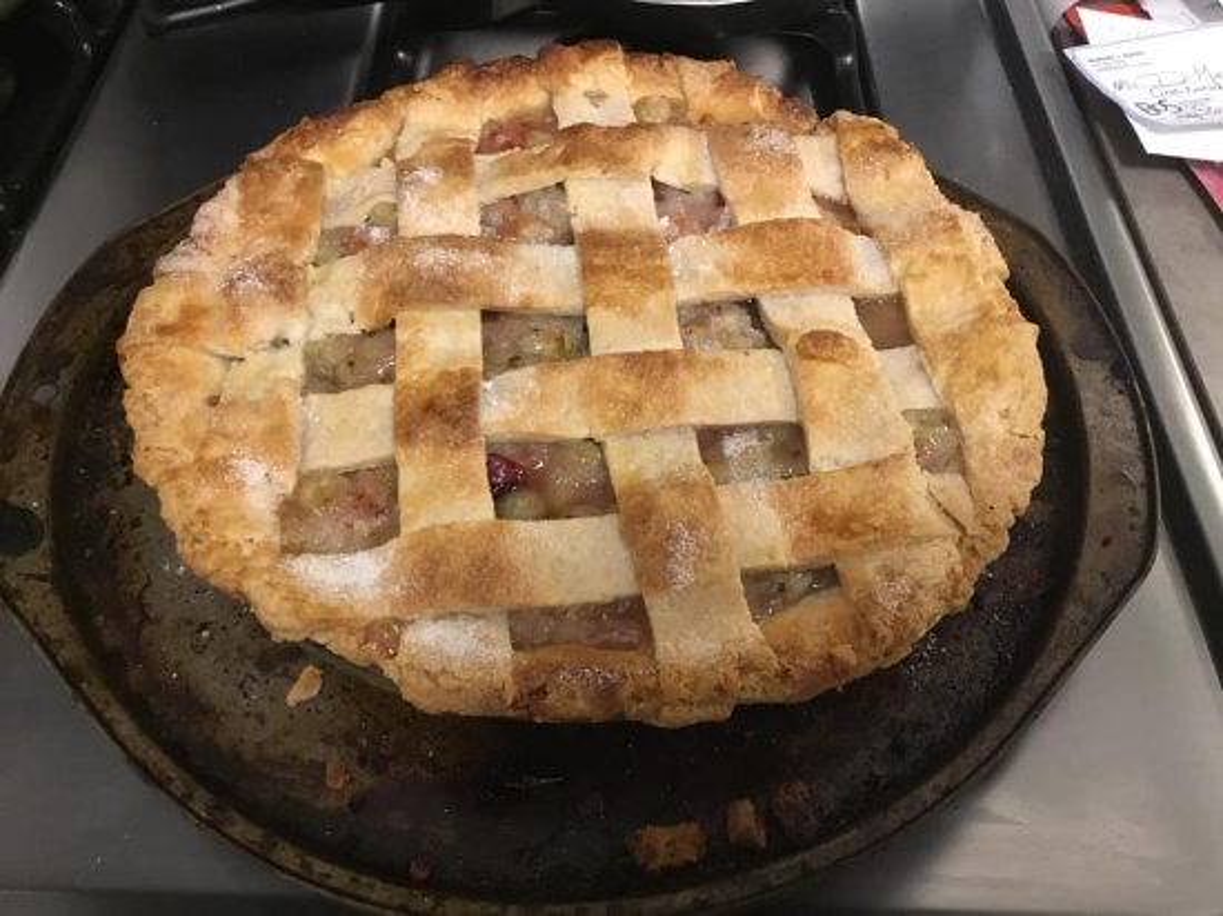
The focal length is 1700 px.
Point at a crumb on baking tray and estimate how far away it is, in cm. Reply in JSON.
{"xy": [665, 845], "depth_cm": 42.8}
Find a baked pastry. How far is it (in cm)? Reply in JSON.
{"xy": [585, 390], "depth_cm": 45.3}
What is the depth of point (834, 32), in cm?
64.6
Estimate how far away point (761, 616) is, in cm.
43.3
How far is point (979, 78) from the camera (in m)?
0.669
